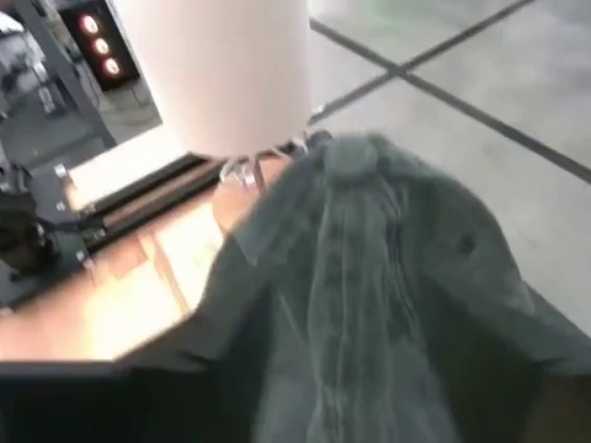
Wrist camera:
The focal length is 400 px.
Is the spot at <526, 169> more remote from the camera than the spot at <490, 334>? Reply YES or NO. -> YES
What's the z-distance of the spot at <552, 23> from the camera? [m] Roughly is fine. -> 2.1 metres
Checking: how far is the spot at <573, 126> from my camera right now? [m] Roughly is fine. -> 1.6 metres
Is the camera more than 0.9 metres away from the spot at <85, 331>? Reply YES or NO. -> NO
